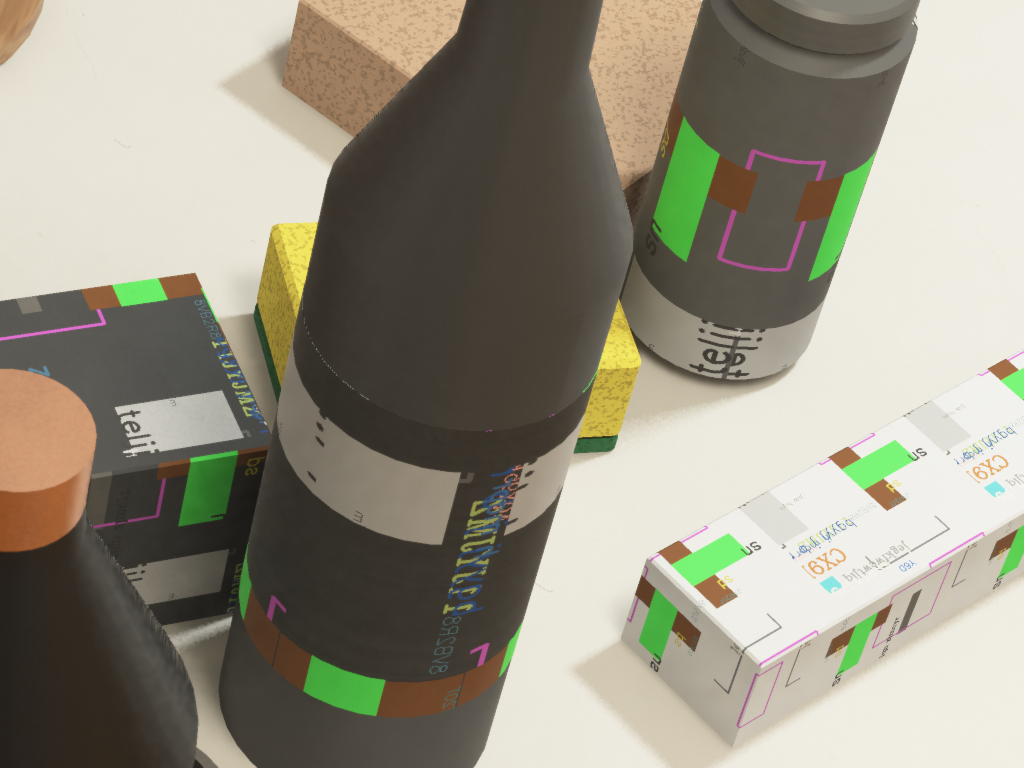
The estimated depth of the spot at pixel (738, 104) from the camera is 111.4 cm.
The depth of the spot at pixel (284, 271) is 113.5 cm.
Judging by eye, the spot at pixel (339, 130) is 123.8 cm from the camera.
In this photo, of the spot at pixel (904, 115) and the spot at pixel (126, 555), the one closer to the camera is the spot at pixel (126, 555).
As the crow flies, the spot at pixel (845, 766) to the spot at pixel (191, 642) is 18.6 cm.
